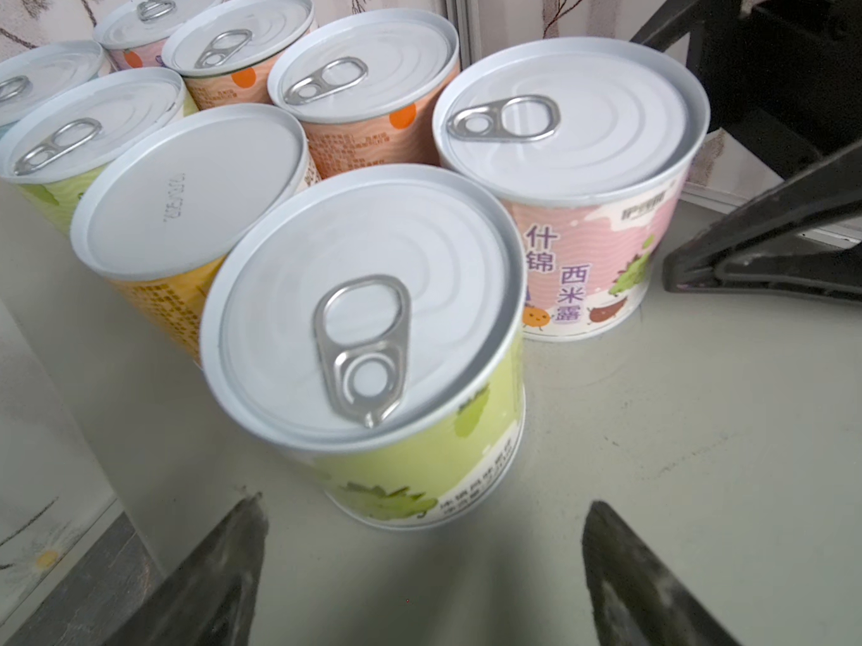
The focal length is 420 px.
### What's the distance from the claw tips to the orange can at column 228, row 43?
The orange can at column 228, row 43 lies roughly 203 mm from the fingertips.

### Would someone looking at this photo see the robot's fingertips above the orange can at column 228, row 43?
No.

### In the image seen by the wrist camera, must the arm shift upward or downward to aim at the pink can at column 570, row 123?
To point straight at the pink can at column 570, row 123, the robot's hand shifts in its camera picture up.

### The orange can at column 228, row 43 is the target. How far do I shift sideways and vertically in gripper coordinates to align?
In gripper coordinates, pointing the fingers straight at the orange can at column 228, row 43 calls for a shift of 88 mm to the left and 88 mm up.

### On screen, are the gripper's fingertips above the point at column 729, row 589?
Yes.

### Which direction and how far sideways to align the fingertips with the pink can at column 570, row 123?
Lining my fingers up with the pink can at column 570, row 123 takes a sideways move of 44 mm to the right.

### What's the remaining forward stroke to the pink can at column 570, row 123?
Depth-wise, along the approach, the pink can at column 570, row 123 lies in front of the fingers by 65 mm.

